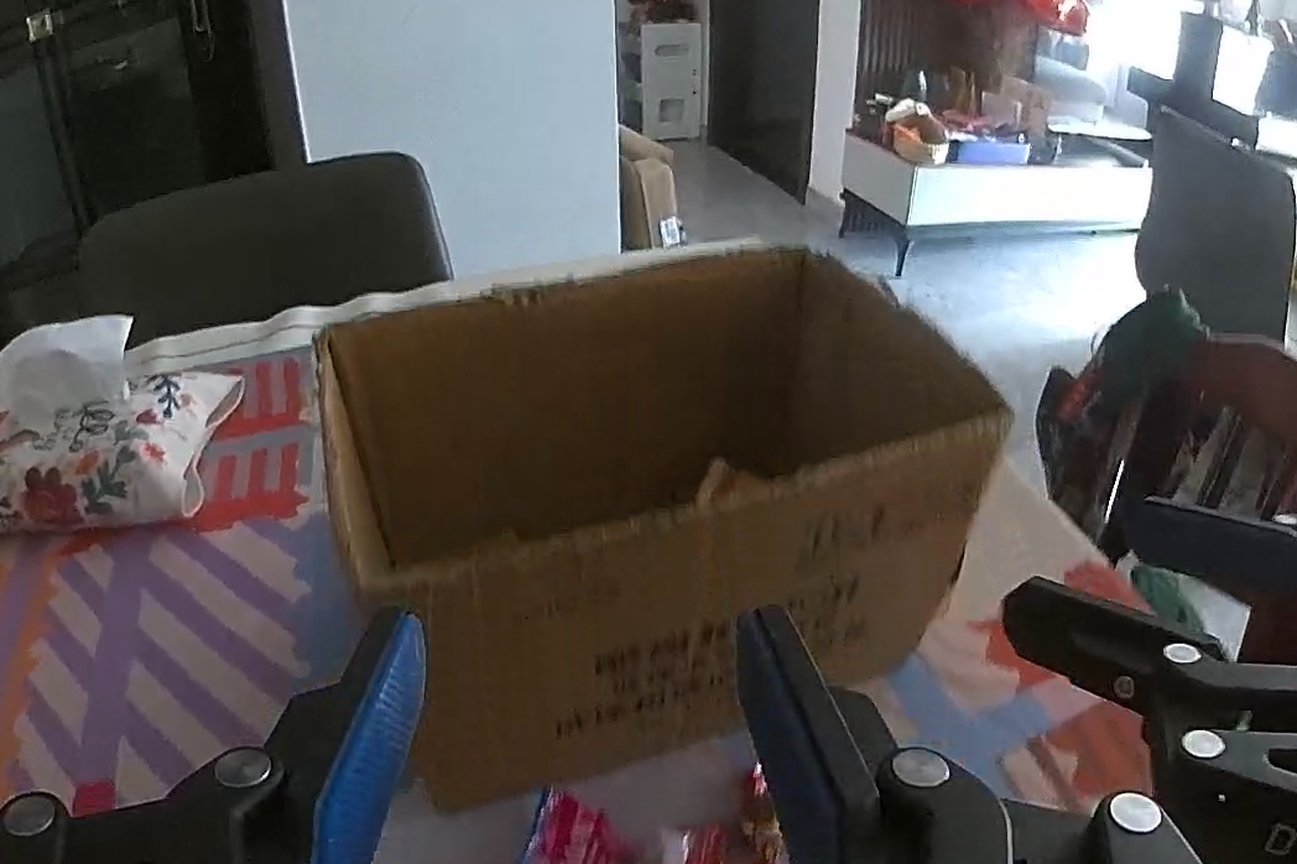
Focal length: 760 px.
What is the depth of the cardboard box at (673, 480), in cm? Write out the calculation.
Physical size ≈ 20.0 cm
Edge pixels: (622, 271), (733, 727)
Size in the image = √((733 − 622)² + (727 − 271)²) = 469 px
Distance = focal length × physical size / size in the image = 760 × 20.0 / 469 = 32.4 cm
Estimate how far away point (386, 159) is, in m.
0.68
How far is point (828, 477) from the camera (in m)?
0.22
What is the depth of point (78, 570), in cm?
39.1
